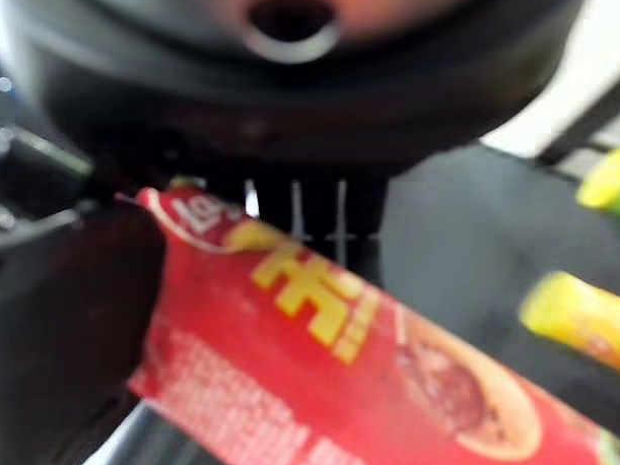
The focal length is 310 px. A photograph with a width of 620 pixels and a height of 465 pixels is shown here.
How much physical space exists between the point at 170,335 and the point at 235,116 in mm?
73

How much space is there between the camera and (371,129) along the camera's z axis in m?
0.068

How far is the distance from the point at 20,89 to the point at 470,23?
0.308 feet

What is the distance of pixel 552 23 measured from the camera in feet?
0.176

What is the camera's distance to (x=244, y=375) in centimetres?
9.3

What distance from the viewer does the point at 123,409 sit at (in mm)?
100

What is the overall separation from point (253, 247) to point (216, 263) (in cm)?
1.3

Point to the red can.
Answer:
(368, 382)

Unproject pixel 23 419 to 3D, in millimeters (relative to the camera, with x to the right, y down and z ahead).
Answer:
(-74, 49, 77)

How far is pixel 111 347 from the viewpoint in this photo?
9.1cm

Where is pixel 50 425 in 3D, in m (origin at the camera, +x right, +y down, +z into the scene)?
(-0.072, 0.054, 0.082)

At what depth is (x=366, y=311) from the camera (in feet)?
0.319

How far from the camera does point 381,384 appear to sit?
0.290ft

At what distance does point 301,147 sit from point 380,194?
2.23 inches

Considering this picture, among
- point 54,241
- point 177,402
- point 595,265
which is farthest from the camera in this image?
point 595,265

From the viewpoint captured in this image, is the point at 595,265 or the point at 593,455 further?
the point at 595,265

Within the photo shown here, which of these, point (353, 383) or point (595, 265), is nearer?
point (353, 383)

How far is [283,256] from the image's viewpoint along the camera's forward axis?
4.11 inches
